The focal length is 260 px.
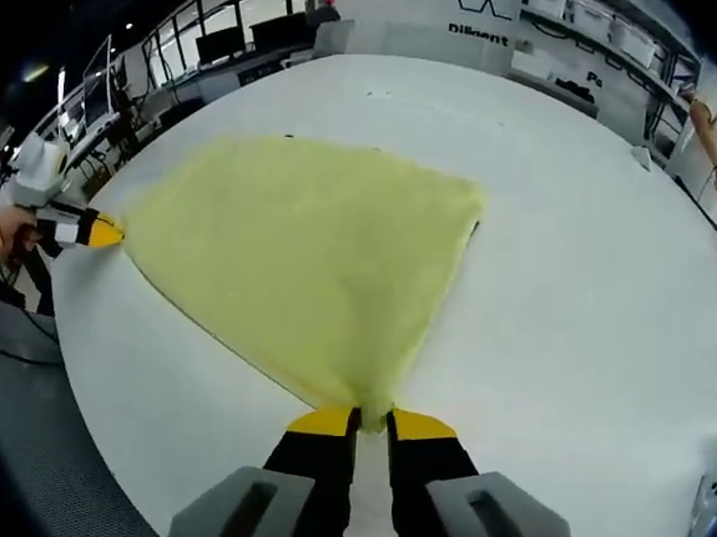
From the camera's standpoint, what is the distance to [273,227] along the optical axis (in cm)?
19.0

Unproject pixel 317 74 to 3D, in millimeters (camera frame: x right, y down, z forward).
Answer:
(-115, -531, 564)

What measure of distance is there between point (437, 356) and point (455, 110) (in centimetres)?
39.1

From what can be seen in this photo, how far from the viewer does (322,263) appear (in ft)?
0.545

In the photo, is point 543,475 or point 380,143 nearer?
point 543,475

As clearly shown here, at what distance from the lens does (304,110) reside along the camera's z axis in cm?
36.2

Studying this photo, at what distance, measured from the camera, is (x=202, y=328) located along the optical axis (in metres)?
0.151

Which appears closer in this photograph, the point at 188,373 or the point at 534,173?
the point at 188,373

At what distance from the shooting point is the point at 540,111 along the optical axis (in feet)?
1.355

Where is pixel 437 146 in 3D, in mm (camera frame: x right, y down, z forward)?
(87, -139, 264)

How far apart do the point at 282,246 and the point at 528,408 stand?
18.7 cm

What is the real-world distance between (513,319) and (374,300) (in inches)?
3.44

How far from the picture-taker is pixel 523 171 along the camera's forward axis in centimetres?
24.0

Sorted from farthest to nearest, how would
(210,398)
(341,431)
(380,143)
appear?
1. (380,143)
2. (210,398)
3. (341,431)

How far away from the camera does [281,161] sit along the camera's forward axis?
0.247 meters

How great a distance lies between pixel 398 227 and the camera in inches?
7.04

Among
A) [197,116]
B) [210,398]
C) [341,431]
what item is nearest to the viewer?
[341,431]

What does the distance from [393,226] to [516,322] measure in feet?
0.342

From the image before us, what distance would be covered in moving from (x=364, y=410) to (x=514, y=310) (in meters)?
0.109

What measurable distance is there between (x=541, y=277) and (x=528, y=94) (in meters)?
0.730

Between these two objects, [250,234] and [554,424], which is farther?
[250,234]

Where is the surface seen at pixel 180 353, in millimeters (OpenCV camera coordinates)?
(-120, 53, 139)

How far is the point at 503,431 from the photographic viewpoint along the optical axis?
102mm
